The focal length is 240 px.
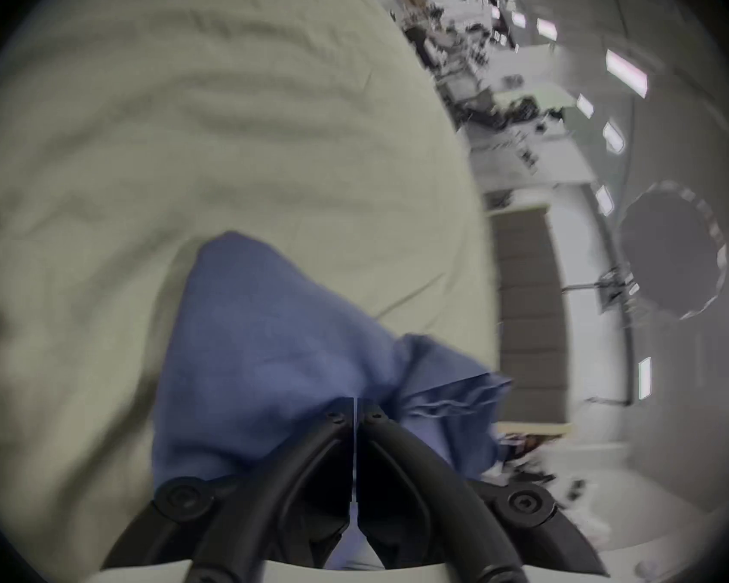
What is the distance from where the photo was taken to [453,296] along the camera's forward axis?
341 millimetres

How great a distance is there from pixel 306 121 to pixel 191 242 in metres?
0.109

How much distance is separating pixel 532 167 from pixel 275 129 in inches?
132.39

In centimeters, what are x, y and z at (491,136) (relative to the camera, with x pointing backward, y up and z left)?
(-290.4, 235.5, -193.3)

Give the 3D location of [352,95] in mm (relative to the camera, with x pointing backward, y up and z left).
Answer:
(-178, 180, 10)

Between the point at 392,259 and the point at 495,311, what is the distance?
2.464 feet

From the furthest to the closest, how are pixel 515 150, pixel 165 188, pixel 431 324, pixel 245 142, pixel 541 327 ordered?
pixel 515 150
pixel 541 327
pixel 431 324
pixel 245 142
pixel 165 188

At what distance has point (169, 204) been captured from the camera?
69 mm

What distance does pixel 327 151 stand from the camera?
5.75 inches

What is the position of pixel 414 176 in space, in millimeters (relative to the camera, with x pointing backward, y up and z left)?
(-270, 139, -60)

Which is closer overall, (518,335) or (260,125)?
(260,125)

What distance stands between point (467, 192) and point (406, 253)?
482mm

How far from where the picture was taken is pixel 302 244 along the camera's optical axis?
0.127 meters

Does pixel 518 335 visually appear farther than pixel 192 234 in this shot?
Yes

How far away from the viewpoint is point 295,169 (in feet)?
0.405

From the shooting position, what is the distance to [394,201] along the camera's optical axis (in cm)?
21.6

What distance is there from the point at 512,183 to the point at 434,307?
3.019 metres

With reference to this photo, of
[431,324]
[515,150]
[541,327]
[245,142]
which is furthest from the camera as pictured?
[515,150]

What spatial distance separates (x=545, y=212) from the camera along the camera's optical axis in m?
1.068

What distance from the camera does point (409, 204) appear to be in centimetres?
24.5

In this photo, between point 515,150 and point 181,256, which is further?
point 515,150

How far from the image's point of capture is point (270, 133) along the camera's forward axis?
0.109 meters

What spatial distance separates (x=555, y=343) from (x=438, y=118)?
3.255 feet
